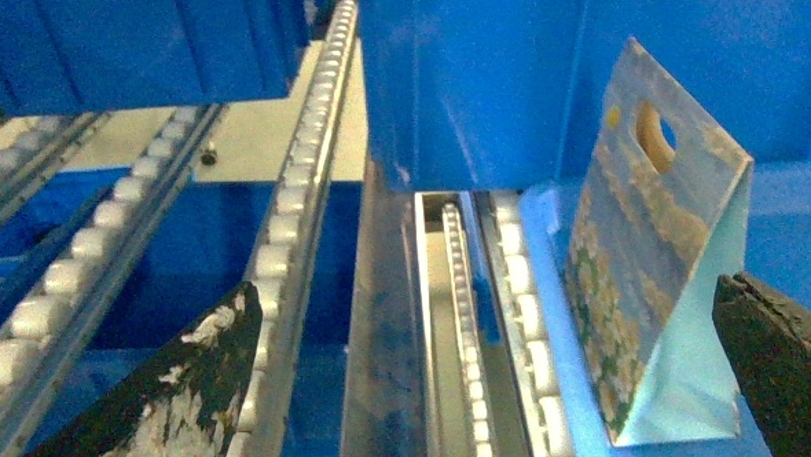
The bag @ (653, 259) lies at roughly two hundred twenty-eight millimetres from the camera.
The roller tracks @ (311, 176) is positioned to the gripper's left.
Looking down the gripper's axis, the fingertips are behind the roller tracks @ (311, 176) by three hundred forty-two millimetres.
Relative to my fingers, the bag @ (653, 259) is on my right.
